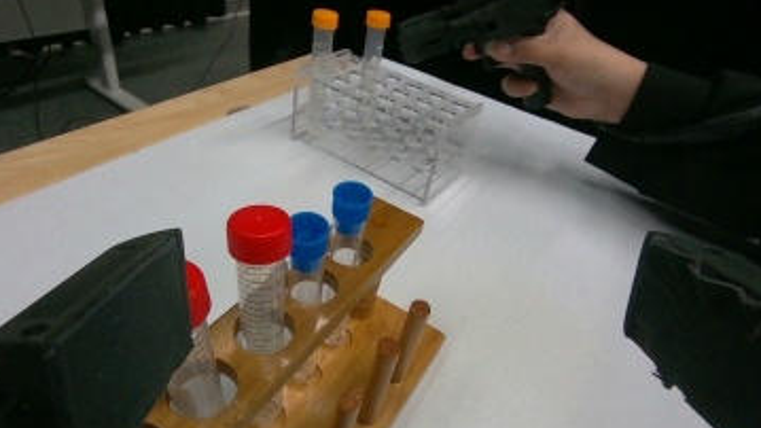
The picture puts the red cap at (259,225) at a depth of 146 millimeters.
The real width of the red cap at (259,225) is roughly 20 millimeters.
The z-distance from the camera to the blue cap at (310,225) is 166 millimeters.
